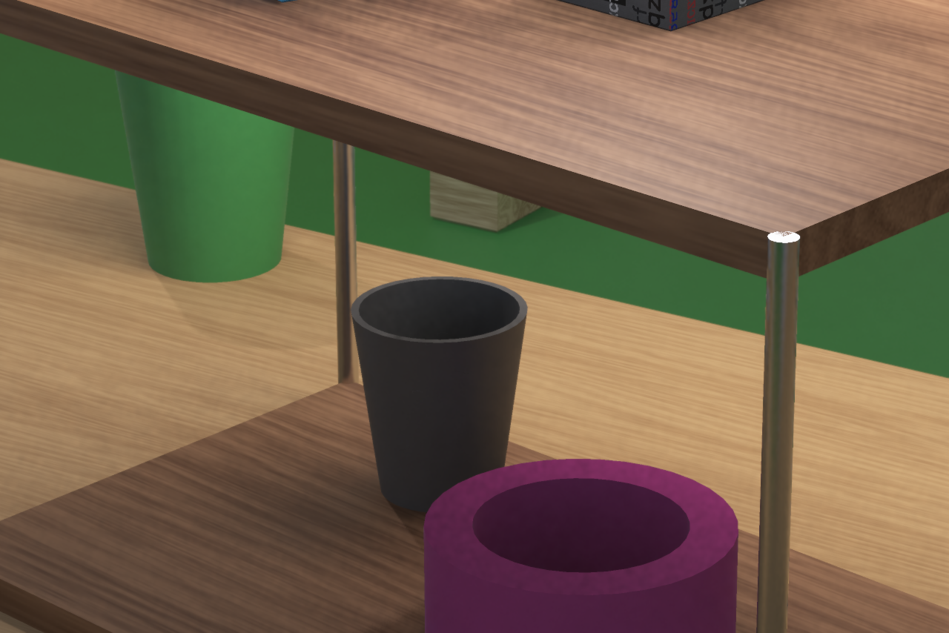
estimated depth of the spot at <643, 436> (meters): 1.42
the cup seen at <438, 380> range from camera (meters): 1.29
the spot at <726, 532> camera range (meters): 1.19
depth reading for the spot at <459, 625> (meters): 1.17
distance to the spot at <209, 149> minus distance to the spot at <493, 539> (meters): 0.32
depth reading for the spot at <395, 496> (meters): 1.32
distance camera to the spot at <571, 124> (meters): 1.04
